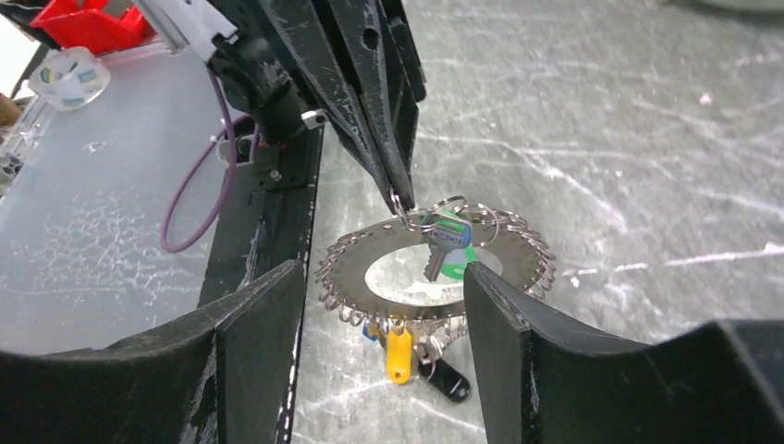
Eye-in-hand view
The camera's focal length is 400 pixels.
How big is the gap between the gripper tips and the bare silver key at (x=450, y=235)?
0.059 meters
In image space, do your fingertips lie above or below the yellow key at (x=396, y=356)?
above
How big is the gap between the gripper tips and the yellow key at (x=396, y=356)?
0.210 meters
